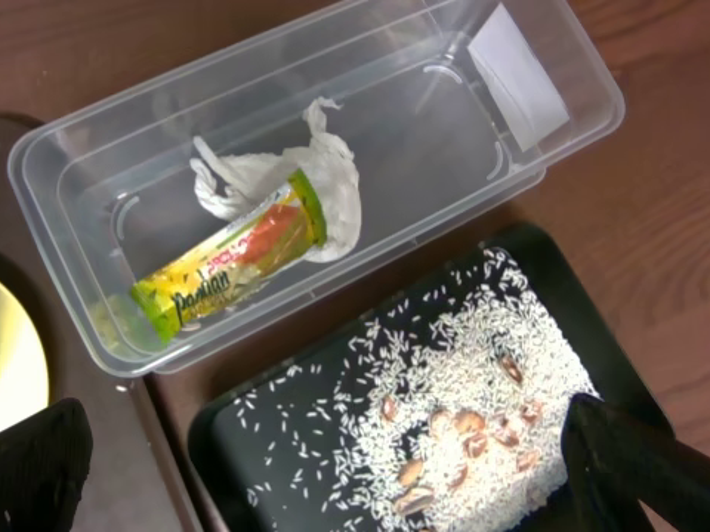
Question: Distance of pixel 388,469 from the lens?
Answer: approx. 32.6cm

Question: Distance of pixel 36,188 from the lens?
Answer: approx. 22.2cm

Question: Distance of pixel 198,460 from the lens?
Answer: approx. 30.4cm

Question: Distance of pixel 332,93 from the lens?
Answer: approx. 35.2cm

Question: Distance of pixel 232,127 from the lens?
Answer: approx. 33.1cm

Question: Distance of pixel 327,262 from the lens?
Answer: approx. 31.8cm

